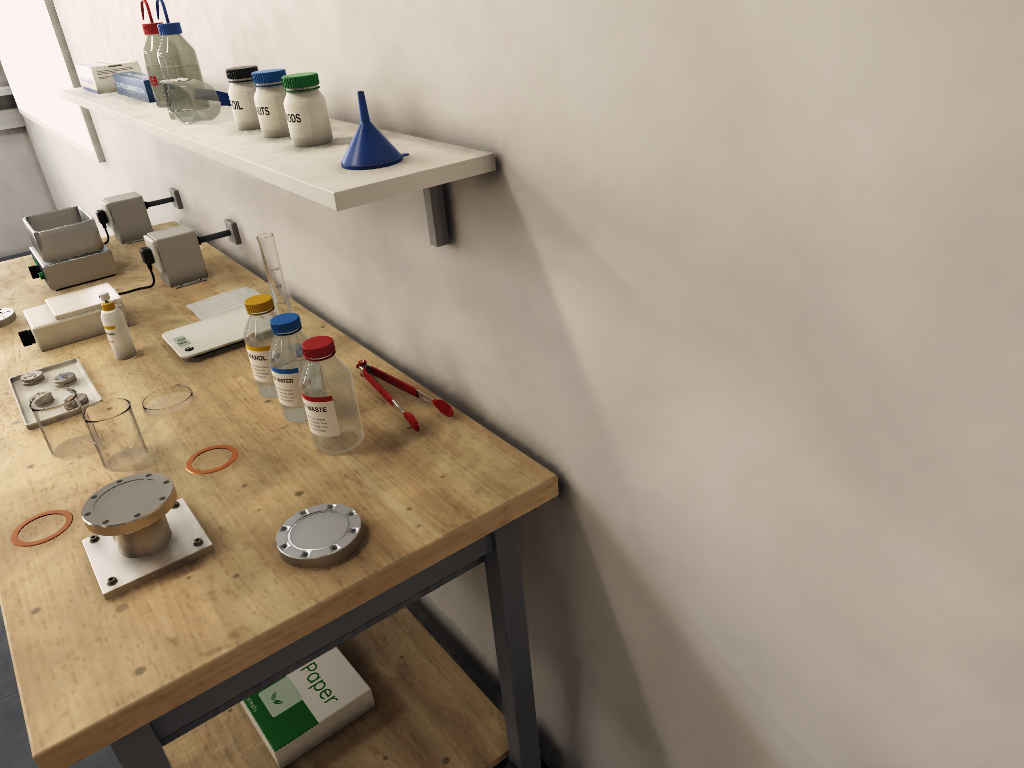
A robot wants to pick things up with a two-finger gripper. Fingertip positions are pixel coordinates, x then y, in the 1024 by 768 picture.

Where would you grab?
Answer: [[89, 443], [145, 421]]

